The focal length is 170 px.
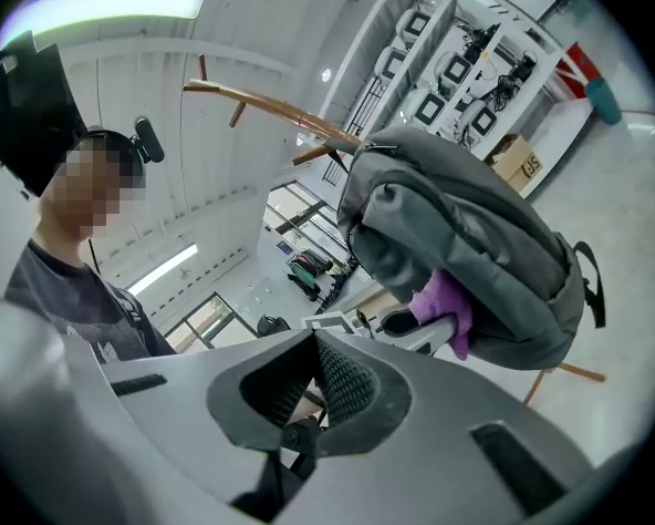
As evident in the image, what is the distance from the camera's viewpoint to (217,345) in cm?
293.1

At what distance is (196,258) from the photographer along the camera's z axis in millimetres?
2580

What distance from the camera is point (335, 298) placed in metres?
4.03

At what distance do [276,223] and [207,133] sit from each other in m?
4.02

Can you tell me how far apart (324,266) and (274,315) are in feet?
5.78

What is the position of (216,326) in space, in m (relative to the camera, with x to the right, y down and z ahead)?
(-2.376, 1.413, 3.081)

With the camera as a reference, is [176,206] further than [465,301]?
Yes

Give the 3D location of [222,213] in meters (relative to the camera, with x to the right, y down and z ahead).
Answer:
(-1.724, -0.802, 2.389)

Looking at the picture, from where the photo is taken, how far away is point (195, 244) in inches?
73.40

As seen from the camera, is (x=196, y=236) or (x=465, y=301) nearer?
(x=465, y=301)

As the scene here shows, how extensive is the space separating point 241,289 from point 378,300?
3011mm

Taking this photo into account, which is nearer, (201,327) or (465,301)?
(465,301)

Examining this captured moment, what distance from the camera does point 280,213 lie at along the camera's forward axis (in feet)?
18.12

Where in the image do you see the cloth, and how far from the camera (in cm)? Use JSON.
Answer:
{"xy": [450, 302], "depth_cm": 17.5}

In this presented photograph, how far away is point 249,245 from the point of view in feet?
12.89

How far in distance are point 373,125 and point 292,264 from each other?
3.44 metres

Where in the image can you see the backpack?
[475,238]

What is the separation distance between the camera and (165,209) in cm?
142.5

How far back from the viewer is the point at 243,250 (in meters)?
4.01
